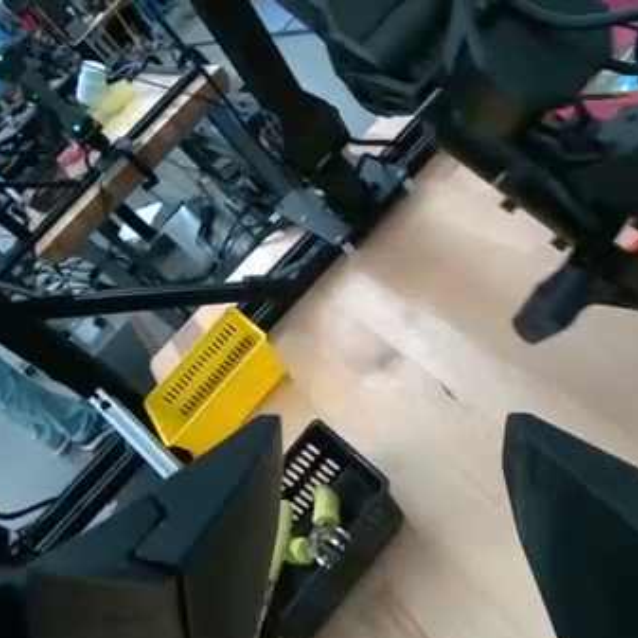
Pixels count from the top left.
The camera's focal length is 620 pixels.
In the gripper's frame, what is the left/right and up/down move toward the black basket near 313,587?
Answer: 3.1 cm to the left, then 25.5 cm down.
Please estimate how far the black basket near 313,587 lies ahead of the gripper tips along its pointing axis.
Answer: About 23.8 cm.
